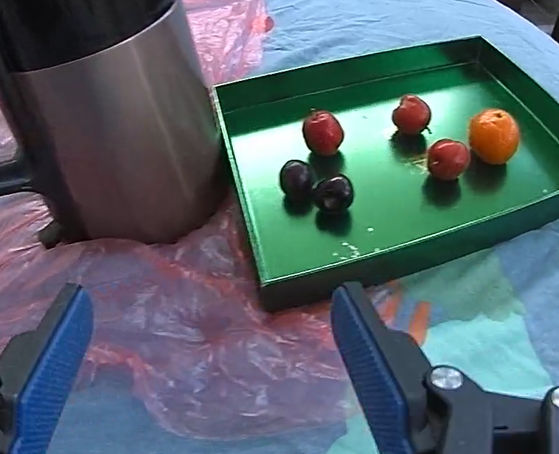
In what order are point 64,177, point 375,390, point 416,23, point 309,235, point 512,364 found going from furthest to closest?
point 416,23, point 309,235, point 64,177, point 512,364, point 375,390

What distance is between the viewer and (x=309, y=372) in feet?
0.757

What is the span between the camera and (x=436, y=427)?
7.3 cm

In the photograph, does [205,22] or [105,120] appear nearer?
[105,120]

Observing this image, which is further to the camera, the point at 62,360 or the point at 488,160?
the point at 488,160

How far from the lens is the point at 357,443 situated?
21.0cm

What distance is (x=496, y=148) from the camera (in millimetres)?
313

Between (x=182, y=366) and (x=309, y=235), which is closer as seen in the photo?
(x=182, y=366)

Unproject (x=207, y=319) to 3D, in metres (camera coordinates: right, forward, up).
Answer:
(-0.042, 0.262, -0.056)

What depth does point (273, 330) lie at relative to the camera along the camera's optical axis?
24.8 cm

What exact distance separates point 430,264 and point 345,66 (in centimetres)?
22.0

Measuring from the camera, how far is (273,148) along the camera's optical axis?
0.369 meters

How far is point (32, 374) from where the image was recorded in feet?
0.248

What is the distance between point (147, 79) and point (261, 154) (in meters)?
0.148

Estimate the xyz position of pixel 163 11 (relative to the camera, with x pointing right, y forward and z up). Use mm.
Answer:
(-64, 222, 122)

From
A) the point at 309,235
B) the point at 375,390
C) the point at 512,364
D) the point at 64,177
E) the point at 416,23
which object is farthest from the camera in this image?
the point at 416,23

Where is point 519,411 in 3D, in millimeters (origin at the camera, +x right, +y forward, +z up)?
(51, 77, -39)

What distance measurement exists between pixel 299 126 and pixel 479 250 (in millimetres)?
190

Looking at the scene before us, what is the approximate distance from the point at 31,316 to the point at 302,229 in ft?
0.654

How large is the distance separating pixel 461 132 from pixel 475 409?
334 mm

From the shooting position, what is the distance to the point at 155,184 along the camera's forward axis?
0.282 m

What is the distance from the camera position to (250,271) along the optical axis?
0.939 ft

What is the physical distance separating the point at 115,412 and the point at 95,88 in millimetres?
185
